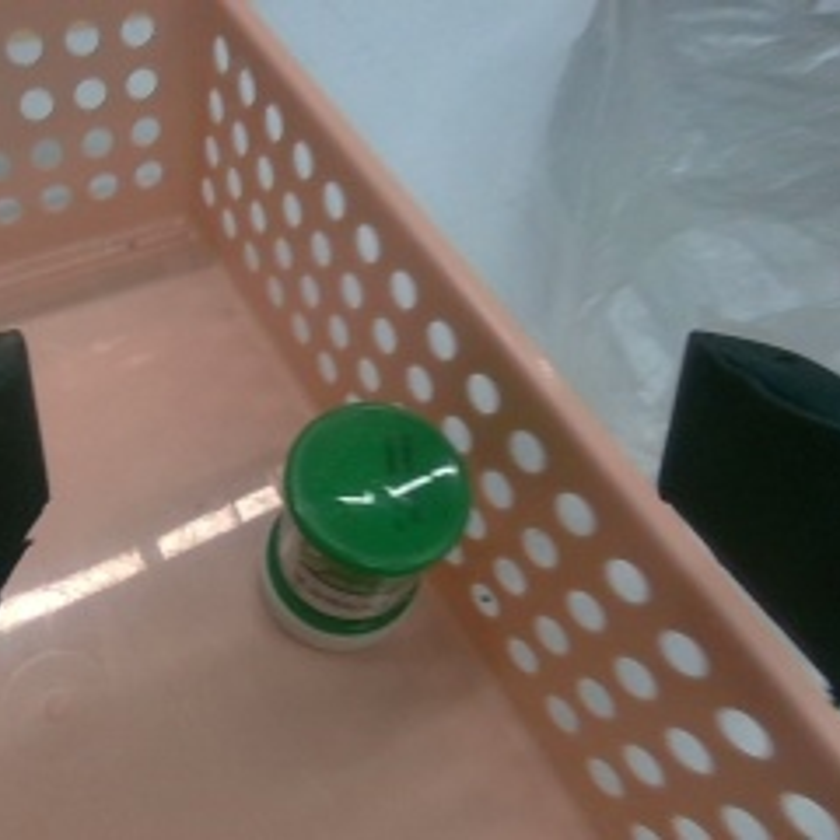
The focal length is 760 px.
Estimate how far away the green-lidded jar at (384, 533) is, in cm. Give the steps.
True size ~ 3.3 cm
Endpoints: (286, 509), (449, 549)
Apparent size = sqrt((449 - 286)**2 + (549 - 509)**2) = 168 px
Distance = focal length * true size / apparent size = 760 * 3.3 / 168 = 14.9 cm
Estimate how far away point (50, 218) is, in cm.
23.0
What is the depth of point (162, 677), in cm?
18.2
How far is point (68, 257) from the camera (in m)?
0.240
